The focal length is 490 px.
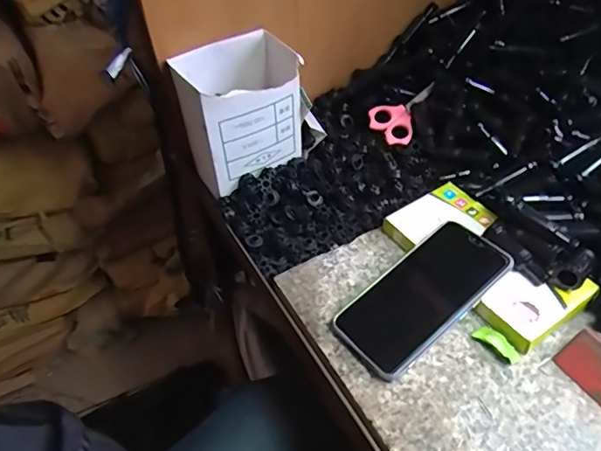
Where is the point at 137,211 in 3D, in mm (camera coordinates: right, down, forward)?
(-399, -33, 1182)

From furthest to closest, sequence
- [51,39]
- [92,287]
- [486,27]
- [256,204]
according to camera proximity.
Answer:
[92,287] → [51,39] → [486,27] → [256,204]

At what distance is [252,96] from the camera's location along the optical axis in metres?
0.501

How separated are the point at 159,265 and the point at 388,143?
0.893 m

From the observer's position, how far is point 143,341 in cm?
141.0

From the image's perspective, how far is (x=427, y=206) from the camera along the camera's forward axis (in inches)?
20.28

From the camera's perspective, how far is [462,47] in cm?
63.9

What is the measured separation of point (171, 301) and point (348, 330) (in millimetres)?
893

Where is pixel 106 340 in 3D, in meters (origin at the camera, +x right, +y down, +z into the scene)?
(-0.549, 0.325, 1.364)

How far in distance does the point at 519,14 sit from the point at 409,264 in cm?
41.0

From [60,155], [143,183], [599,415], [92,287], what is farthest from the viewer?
[92,287]

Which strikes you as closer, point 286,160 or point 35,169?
point 286,160

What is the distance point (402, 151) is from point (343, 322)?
0.260 meters

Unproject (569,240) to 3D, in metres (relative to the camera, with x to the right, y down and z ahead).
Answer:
(0.237, 0.013, 0.433)

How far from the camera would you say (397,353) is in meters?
0.396

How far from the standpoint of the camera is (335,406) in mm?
477

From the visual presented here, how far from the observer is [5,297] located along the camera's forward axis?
1.170 metres

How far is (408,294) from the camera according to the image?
0.430m

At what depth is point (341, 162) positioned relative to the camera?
58.6 cm

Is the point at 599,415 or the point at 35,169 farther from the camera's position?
the point at 35,169

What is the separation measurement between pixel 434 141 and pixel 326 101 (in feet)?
0.522

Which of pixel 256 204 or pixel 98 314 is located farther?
pixel 98 314
